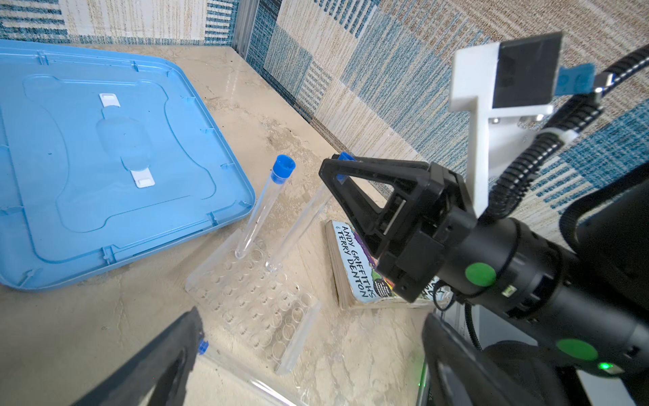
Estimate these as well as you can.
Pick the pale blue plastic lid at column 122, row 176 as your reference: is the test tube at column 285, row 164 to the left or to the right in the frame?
right
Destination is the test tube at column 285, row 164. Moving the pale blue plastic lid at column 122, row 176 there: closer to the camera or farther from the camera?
closer
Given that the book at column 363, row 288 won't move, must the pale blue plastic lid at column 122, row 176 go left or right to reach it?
right
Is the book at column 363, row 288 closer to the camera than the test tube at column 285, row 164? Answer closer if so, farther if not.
farther
